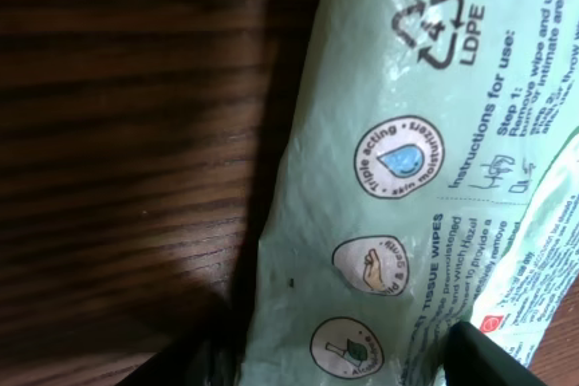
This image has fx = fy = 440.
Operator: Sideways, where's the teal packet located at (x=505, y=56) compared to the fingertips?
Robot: 2.5 centimeters right.
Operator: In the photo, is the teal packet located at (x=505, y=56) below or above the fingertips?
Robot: Above.
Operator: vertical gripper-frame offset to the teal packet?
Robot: 6.2 centimeters up.
